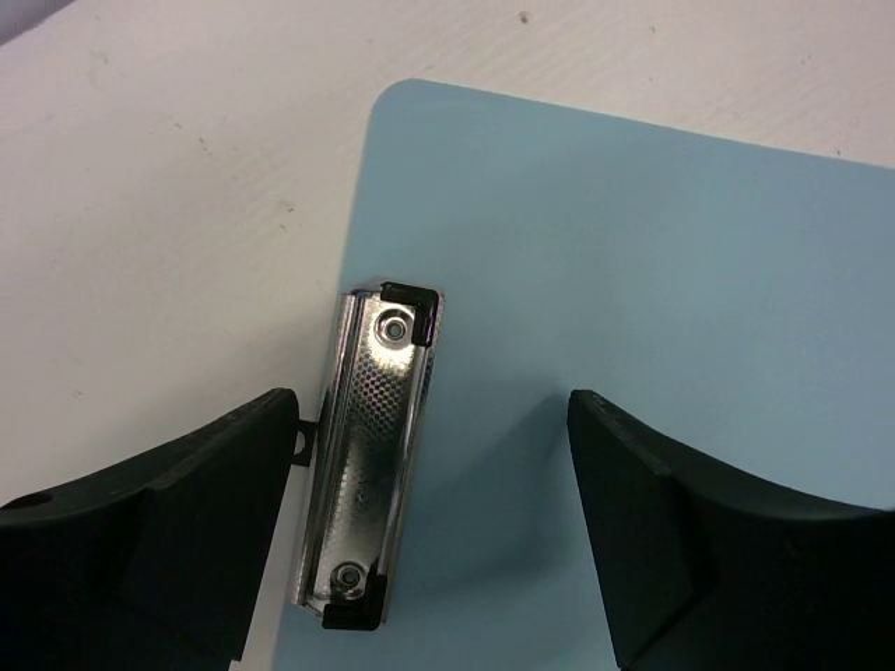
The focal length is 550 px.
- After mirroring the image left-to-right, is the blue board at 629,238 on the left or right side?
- left
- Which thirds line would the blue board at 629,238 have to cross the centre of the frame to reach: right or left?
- left
